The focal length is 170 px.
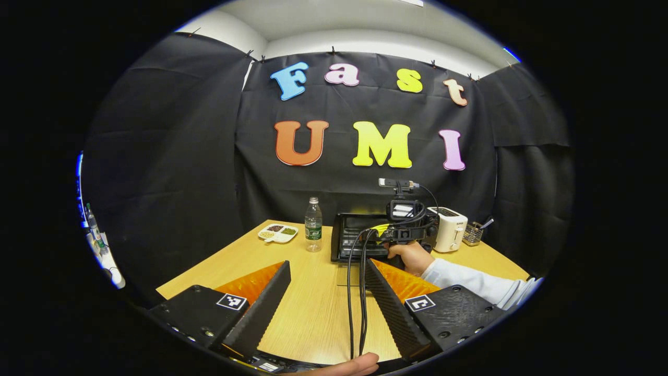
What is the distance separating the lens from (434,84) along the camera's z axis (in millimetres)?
744

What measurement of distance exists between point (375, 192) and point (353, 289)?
59.1 centimetres

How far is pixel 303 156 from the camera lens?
855 millimetres

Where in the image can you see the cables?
[362, 293]

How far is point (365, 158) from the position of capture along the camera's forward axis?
0.84 meters

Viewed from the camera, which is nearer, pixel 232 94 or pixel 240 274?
pixel 240 274

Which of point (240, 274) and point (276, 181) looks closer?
point (240, 274)

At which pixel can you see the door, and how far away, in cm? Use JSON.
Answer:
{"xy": [342, 275], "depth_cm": 41.1}

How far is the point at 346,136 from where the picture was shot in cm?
84.1

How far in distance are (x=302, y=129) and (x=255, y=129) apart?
0.899 feet

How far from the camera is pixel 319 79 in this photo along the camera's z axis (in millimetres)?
790

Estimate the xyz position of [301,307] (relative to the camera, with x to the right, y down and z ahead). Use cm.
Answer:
(-6.5, 28.6, 27.6)

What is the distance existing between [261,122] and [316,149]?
0.37m

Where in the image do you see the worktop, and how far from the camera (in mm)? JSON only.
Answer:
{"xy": [312, 303], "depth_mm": 293}

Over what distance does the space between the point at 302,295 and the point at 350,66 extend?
1290 mm

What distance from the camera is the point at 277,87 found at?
2.619 ft

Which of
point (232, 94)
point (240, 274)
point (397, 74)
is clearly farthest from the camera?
point (397, 74)

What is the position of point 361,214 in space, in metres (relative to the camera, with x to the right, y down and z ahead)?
(0.080, 0.072, 0.444)

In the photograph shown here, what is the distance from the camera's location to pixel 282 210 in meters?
0.89

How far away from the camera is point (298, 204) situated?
883mm
